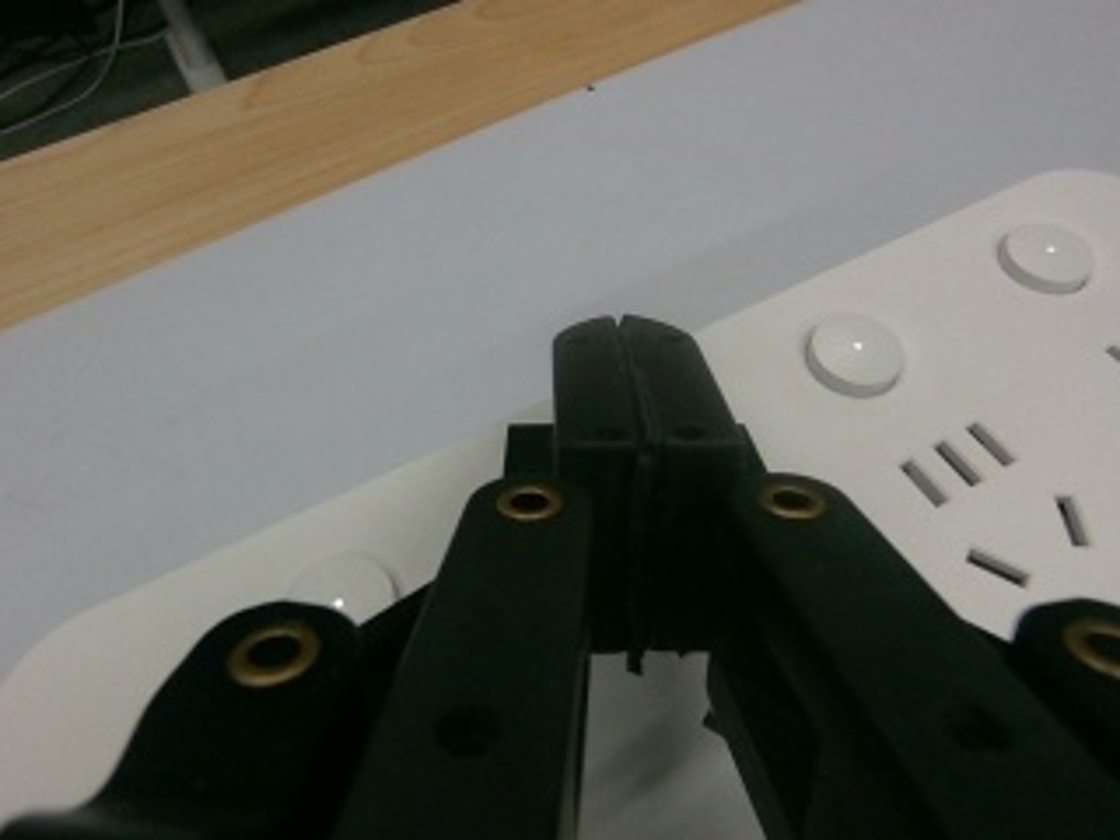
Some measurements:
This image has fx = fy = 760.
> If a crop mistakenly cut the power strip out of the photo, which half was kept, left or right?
Left.
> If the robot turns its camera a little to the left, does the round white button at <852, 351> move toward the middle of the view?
No.
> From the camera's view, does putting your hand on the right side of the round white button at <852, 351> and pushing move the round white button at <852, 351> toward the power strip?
No.
